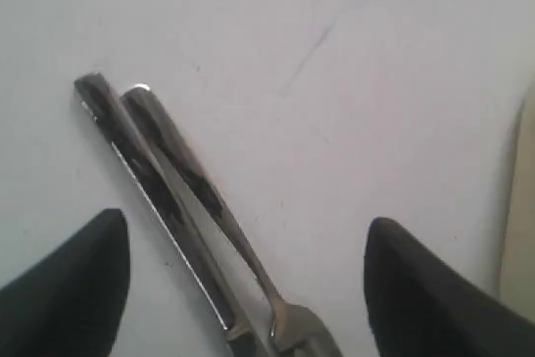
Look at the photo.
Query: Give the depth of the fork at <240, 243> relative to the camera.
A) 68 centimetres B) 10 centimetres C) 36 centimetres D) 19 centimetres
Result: D
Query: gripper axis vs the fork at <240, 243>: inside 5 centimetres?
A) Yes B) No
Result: A
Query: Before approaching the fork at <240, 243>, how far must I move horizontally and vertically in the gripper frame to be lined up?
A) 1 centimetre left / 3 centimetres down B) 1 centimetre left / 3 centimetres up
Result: A
